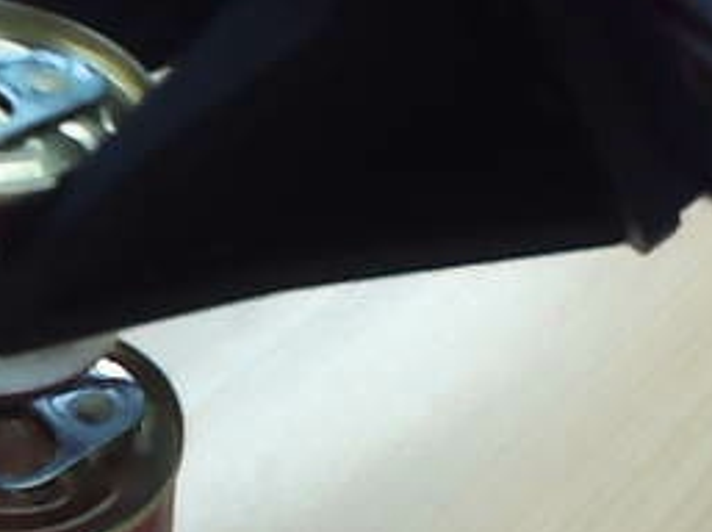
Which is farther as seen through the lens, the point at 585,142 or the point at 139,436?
the point at 139,436

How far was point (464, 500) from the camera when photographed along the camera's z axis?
258 mm

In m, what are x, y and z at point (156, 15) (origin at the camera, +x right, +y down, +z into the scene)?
(-0.034, -0.042, 0.215)

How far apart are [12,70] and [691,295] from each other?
0.196 metres

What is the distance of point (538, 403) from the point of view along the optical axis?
0.931 ft

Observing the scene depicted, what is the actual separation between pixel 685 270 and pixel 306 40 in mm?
208

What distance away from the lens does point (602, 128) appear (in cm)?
13.9

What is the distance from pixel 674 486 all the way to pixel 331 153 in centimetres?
14.7

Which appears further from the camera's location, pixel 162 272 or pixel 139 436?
pixel 139 436

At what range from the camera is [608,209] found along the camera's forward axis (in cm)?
15.4

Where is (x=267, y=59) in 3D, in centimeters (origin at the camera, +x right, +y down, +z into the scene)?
(-1.0, -2.3, 14.3)

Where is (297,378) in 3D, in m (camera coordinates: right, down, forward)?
(-0.013, 0.025, 0.279)

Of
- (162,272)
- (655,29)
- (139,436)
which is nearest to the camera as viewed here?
(655,29)

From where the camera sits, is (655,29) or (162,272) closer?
(655,29)

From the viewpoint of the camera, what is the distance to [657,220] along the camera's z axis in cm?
14.8

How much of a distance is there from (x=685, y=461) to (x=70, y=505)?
0.142 m

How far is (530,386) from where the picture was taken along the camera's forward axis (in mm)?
287

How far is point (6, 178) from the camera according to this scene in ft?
0.519

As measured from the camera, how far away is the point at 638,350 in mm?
302

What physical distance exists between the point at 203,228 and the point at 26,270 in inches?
0.92

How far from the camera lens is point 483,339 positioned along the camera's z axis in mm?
298

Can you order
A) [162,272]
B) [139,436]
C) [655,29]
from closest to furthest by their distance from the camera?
1. [655,29]
2. [162,272]
3. [139,436]
